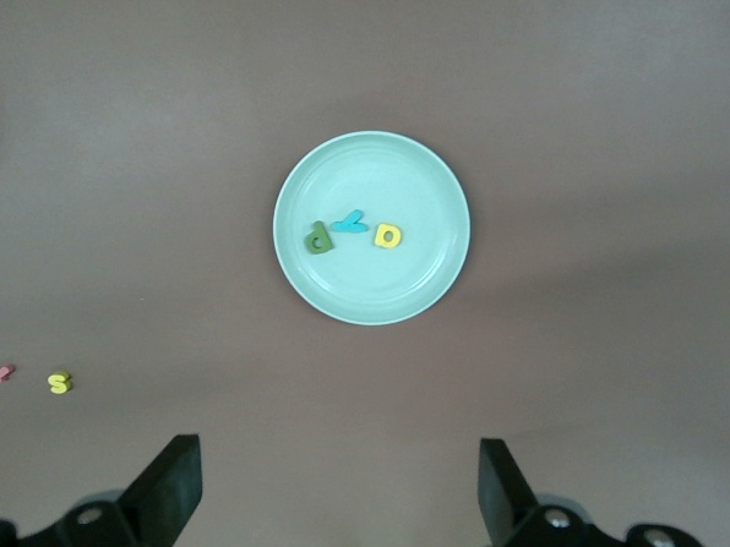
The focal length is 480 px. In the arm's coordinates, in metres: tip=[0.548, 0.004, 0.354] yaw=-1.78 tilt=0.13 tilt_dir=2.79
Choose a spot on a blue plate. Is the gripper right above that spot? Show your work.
Blue plate: at (374, 218)
Going straight down, the gripper lands at: (367, 251)
Offset right in the image ≈ 0.007 m
Offset up in the image ≈ 0.036 m
Image right, in the arm's axes = (cos(yaw), sin(yaw)) = (cos(-1.78), sin(-1.78)) = (-0.208, -0.978)
Image up, in the arm's axes = (-sin(yaw), cos(yaw)) = (0.978, -0.208)
Move = offset right × image right + offset up × image up = 0.007 × (-0.208, -0.978) + 0.036 × (0.978, -0.208) = (0.034, -0.014) m
New position = tip + move = (0.548, 0.004) + (0.034, -0.014) = (0.582, -0.010) m
Distance to move = √(0.034² + (-0.014)²) = 0.037 m
Lined up (within 0.02 m)? 0.037 ≥ 0.02, so no
